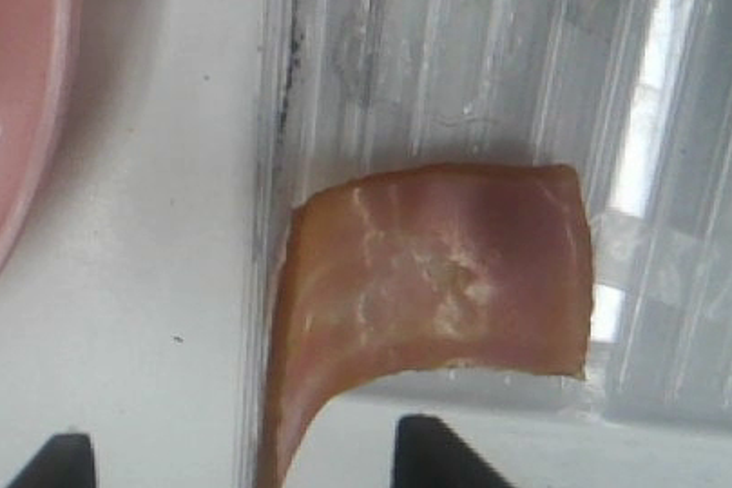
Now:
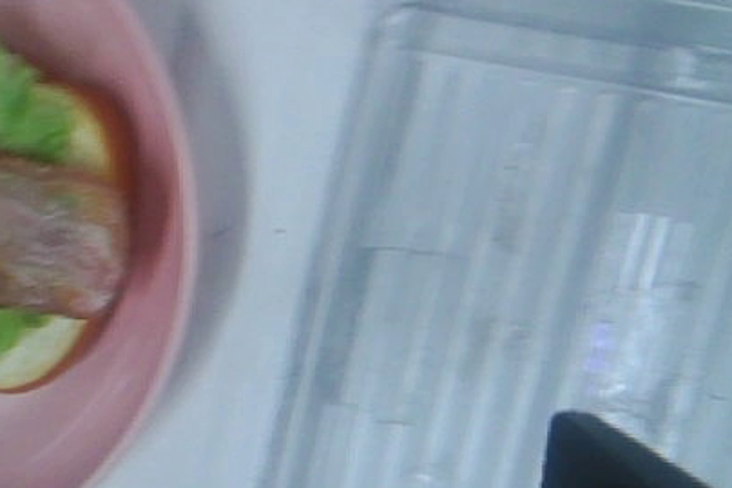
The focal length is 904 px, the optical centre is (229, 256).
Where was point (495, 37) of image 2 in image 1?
out of view
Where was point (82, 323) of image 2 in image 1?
out of view
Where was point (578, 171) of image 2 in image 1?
out of view
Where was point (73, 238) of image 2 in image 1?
out of view
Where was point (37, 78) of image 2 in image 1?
out of view
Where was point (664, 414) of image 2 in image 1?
out of view
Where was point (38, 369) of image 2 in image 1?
out of view
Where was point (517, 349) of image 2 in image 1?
out of view
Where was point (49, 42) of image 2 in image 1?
out of view
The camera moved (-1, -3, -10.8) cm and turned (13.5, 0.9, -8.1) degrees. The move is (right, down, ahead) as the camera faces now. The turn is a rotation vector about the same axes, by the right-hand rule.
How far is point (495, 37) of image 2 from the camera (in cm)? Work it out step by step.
Match in image 1: out of view, so can't triangulate
Estimated depth ≈ 25.6 cm
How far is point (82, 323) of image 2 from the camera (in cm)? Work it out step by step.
Match in image 1: out of view, so can't triangulate
Estimated depth ≈ 26.1 cm
